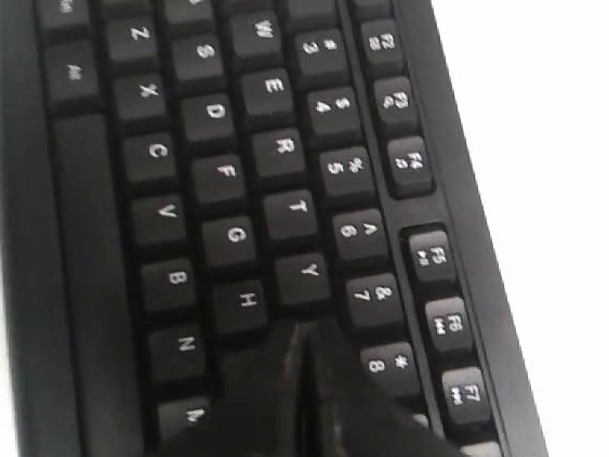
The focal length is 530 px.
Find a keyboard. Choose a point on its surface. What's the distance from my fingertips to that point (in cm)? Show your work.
Where the fingertips would meet: at (305, 389), depth ≈ 12.0 cm
Keyboard: at (224, 168), depth ≈ 15.7 cm
Forward = object depth - fingertip depth = 15.7 - 12.0 = 3.7 cm
Right of the fingertips ≈ -2.3 cm
Down from the fingertips ≈ -5.5 cm
Straight-line distance = √(forward² + right² + down²) = √(3.7² + (-2.3)² + (-5.5)²) = 7.0 cm
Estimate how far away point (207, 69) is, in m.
0.16
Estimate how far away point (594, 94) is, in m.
0.18
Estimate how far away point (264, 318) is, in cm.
14.9
